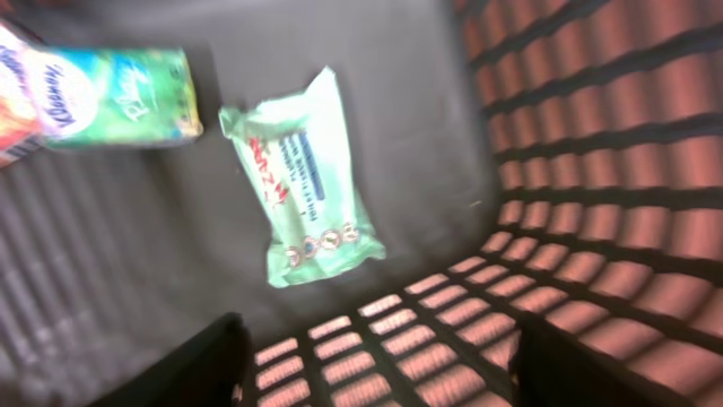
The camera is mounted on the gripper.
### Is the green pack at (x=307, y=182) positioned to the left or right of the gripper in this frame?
left

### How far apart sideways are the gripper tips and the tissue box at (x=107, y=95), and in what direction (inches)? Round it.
5 inches to the left

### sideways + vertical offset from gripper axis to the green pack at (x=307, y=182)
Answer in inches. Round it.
1 inch to the left; 1 inch down

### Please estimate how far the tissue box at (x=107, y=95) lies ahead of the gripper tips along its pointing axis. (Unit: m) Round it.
0.12 metres

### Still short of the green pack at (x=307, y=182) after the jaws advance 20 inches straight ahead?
no

